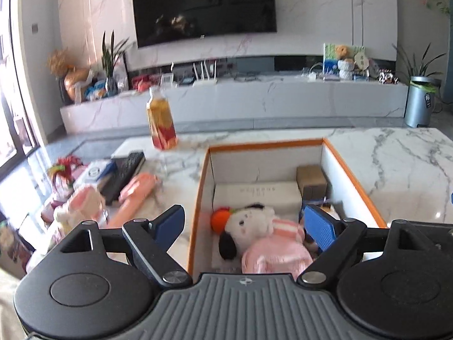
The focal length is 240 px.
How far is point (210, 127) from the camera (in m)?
1.821
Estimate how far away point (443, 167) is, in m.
0.473
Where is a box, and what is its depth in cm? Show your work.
Location: (310, 178)
Endpoints: (297, 183), (326, 181)
Span in pixels = √((326 - 297)² + (183 - 181)²) = 29 px
True span ≈ 4.7 cm
Depth = focal length · true span / span in pixels = 240 · 4.7 / 29 = 38.9 cm
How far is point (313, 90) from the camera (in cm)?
175.2
